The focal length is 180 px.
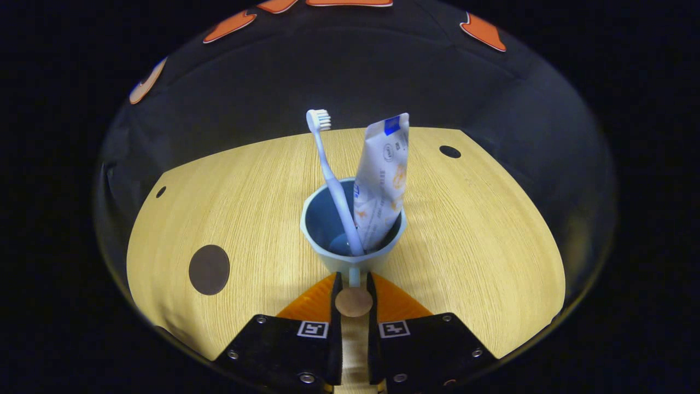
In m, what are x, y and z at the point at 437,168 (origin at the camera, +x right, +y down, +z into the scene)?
(0.165, -0.072, 0.303)

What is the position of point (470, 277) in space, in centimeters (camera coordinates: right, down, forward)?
(14.6, 10.5, 16.0)

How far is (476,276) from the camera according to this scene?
159 millimetres

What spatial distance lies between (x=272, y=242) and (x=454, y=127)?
584mm

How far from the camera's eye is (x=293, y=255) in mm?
194

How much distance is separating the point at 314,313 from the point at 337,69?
17.07 inches

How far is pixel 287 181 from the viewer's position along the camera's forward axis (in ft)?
0.945

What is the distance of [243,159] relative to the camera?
351 millimetres

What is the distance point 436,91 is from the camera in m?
0.324

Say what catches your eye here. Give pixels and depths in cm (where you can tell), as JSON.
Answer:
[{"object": "toothpaste", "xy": [383, 186]}, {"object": "dark round coaster", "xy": [209, 269], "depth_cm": 17.0}, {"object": "toothbrush", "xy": [332, 182]}]

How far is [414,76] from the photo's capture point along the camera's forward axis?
289mm

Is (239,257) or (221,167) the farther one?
(221,167)

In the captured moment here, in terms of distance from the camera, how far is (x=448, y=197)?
254 millimetres

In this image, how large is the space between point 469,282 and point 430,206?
0.138 m

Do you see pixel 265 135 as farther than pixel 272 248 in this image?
Yes

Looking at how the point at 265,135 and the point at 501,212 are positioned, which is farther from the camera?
the point at 265,135

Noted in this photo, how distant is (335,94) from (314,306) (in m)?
0.427

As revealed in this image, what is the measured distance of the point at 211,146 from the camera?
0.357m
